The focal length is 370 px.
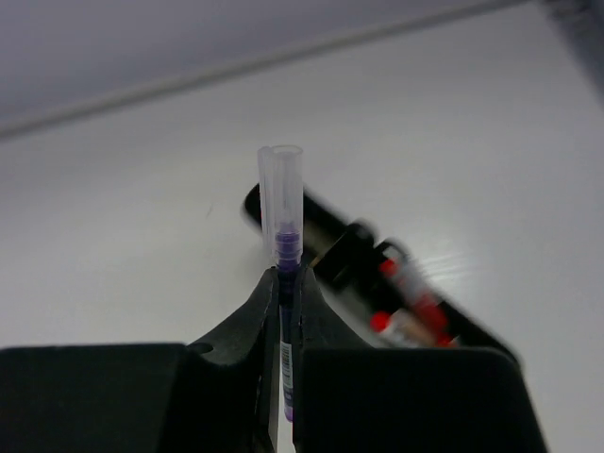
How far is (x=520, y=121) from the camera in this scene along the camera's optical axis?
0.41 m

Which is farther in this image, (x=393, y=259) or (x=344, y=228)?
(x=344, y=228)

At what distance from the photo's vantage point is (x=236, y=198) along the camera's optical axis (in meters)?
0.43

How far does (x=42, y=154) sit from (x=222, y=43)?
29.3 cm

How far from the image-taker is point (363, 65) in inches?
18.73

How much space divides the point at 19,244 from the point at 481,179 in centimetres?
55.2

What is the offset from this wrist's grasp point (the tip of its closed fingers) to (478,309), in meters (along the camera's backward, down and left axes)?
(-0.195, 0.055, -0.168)

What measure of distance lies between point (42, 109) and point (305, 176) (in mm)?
436

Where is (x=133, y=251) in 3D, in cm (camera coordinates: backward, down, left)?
(-42.9, 2.6, 19.7)

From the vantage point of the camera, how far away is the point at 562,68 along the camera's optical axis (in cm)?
42.4

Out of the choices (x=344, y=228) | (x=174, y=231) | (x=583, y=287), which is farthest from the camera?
(x=174, y=231)

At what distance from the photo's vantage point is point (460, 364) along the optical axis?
0.106 feet

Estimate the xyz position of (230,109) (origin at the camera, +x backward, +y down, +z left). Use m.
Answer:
(-0.485, -0.157, 0.095)

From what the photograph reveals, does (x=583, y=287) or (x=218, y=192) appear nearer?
(x=583, y=287)

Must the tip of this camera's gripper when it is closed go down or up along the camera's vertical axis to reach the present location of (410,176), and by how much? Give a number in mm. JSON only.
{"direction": "up", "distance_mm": 76}

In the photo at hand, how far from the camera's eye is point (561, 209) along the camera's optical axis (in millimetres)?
365

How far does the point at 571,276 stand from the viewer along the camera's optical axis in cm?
34.1

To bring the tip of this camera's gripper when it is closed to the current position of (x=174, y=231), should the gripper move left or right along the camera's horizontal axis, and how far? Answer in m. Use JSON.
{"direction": "left", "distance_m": 0.144}

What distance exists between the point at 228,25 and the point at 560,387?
0.54m

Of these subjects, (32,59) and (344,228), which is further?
(32,59)

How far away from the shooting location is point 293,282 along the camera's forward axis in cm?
12.9

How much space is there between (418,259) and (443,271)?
0.084 feet

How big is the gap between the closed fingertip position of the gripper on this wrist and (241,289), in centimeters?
25.2

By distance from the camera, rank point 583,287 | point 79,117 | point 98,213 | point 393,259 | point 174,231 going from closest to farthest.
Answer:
point 393,259 < point 583,287 < point 174,231 < point 98,213 < point 79,117

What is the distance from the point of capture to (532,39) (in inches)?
17.58

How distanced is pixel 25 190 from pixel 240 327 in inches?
21.47

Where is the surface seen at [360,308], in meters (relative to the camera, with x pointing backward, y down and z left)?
(-0.283, 0.060, -0.043)
